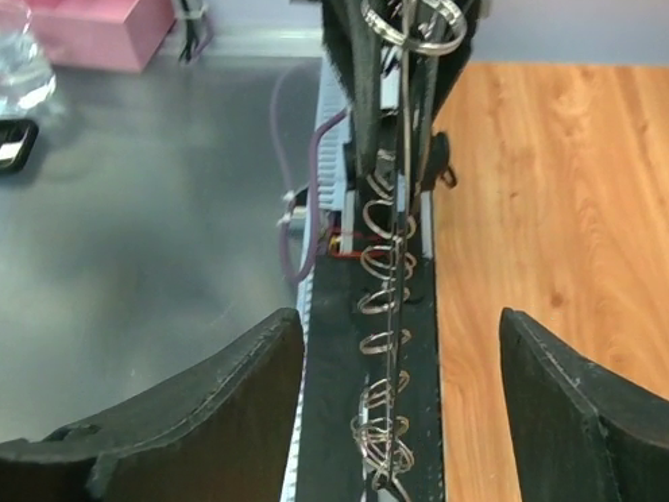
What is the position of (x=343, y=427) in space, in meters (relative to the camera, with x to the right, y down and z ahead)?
(0.009, 0.146, 0.482)

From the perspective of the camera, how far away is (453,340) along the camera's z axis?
52.1 cm

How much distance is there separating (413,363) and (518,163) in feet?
0.878

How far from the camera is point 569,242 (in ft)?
1.863

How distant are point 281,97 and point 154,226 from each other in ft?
0.714

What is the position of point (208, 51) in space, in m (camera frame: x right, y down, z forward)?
(-0.157, -0.254, 0.760)

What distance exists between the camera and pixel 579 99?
2.224 feet

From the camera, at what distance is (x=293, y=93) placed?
708 mm

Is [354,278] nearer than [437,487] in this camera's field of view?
No

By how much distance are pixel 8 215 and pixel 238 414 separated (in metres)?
0.629

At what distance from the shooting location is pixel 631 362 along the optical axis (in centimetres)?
49.4

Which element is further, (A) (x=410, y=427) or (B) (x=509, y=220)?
(B) (x=509, y=220)

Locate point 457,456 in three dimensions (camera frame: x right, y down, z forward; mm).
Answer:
(102, 169, 465)

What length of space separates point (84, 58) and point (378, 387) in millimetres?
546

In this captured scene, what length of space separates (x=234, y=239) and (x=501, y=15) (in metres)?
0.446

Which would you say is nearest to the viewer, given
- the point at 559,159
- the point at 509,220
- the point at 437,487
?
the point at 437,487

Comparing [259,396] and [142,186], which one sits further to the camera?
[142,186]

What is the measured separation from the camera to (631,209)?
584 millimetres

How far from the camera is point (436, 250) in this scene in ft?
1.887

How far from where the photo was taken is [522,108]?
674mm

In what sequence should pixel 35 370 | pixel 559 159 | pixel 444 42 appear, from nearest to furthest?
pixel 444 42 → pixel 35 370 → pixel 559 159

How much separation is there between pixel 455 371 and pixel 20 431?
366 millimetres

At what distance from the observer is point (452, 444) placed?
471mm
